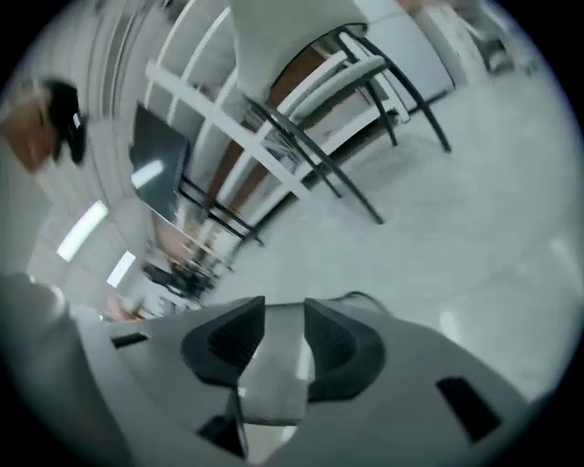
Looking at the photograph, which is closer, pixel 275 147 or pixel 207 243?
pixel 275 147

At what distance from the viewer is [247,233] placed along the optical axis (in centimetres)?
166.7

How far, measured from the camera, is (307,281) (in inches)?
21.37

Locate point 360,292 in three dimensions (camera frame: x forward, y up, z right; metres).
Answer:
(0.345, -0.171, 0.216)

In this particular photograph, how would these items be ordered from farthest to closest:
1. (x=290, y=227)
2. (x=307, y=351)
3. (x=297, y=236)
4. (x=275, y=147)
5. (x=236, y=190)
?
(x=236, y=190) > (x=275, y=147) > (x=290, y=227) > (x=297, y=236) > (x=307, y=351)

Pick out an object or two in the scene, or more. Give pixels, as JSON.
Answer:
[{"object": "basket wall", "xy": [273, 365]}]

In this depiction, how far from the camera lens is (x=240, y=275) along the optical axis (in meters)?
1.286

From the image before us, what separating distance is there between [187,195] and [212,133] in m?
0.751

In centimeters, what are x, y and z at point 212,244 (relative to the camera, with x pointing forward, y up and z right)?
(337.4, -33.0, -192.0)

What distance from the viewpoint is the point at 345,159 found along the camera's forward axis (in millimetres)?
971

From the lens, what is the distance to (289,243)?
0.873 meters

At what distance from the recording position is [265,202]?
1.500 meters

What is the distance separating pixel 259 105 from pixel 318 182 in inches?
34.64

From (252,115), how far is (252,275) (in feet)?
5.246

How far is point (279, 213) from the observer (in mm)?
1428

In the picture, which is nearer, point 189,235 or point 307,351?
point 307,351

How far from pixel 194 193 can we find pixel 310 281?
1.984 m

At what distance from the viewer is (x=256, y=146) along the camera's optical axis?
940 mm
